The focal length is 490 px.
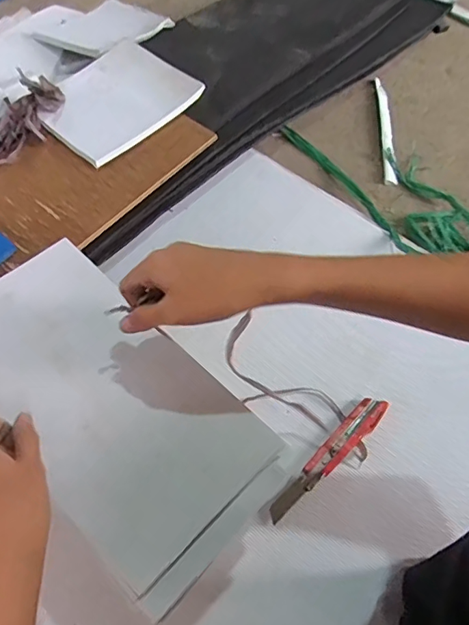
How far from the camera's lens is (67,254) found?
0.462 m

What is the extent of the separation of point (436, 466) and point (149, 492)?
1.277ft

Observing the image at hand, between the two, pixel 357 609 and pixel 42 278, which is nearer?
pixel 42 278

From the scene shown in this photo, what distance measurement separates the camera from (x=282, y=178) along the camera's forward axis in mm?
804

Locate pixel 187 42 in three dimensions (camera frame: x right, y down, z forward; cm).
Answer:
(-8.1, -46.8, 84.8)

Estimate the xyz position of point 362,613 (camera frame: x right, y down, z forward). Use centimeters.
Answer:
(13.5, 32.0, 51.8)

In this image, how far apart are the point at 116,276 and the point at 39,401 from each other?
38.3 cm

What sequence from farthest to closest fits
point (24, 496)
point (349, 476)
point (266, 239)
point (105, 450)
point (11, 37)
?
1. point (11, 37)
2. point (266, 239)
3. point (349, 476)
4. point (105, 450)
5. point (24, 496)

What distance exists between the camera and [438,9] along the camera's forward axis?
1099mm

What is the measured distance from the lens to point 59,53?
892 millimetres

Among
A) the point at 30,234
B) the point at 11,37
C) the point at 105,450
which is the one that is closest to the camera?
the point at 105,450

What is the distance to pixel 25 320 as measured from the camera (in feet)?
1.373

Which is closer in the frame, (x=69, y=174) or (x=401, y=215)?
(x=69, y=174)

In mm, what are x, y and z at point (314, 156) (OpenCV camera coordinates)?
(142, -276, 864)

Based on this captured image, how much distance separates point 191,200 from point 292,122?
26.9 cm

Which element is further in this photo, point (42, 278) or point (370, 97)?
point (370, 97)

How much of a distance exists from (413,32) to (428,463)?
0.888 m

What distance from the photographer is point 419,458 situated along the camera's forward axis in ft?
1.943

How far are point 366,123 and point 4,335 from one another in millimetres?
771

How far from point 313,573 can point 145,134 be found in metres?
0.629

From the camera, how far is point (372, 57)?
935 millimetres

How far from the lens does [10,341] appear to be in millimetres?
406

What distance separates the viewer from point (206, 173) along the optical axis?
2.491 feet
